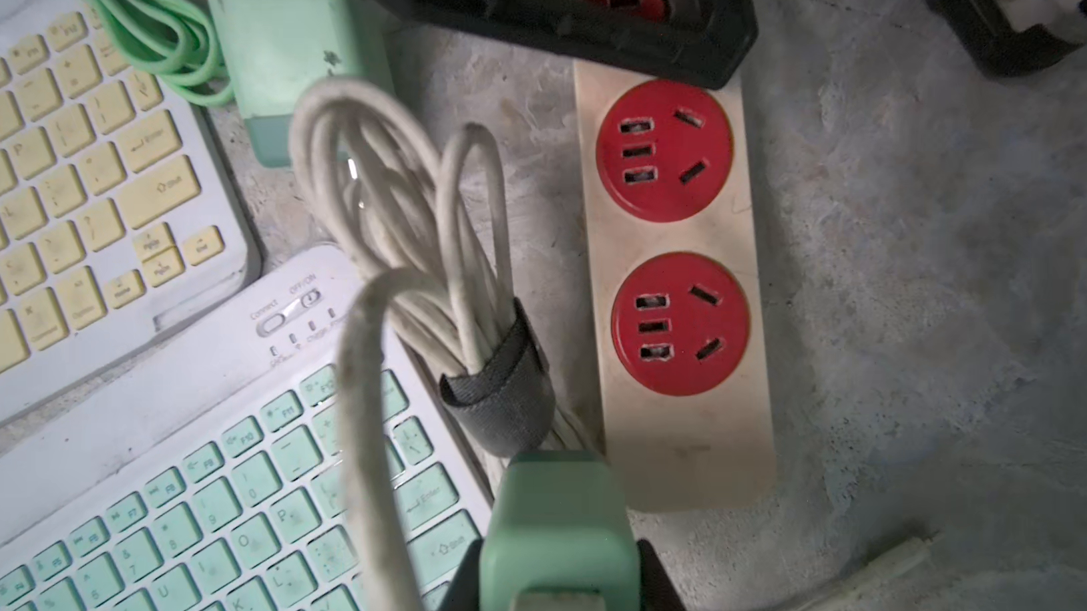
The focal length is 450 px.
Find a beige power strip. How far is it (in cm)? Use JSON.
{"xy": [688, 448], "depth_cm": 12.3}
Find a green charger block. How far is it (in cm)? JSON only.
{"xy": [296, 28], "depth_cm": 12.5}
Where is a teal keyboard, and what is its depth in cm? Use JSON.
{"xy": [185, 604], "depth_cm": 15.8}
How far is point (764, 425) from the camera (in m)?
0.12
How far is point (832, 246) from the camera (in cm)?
15.1
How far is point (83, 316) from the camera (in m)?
0.16
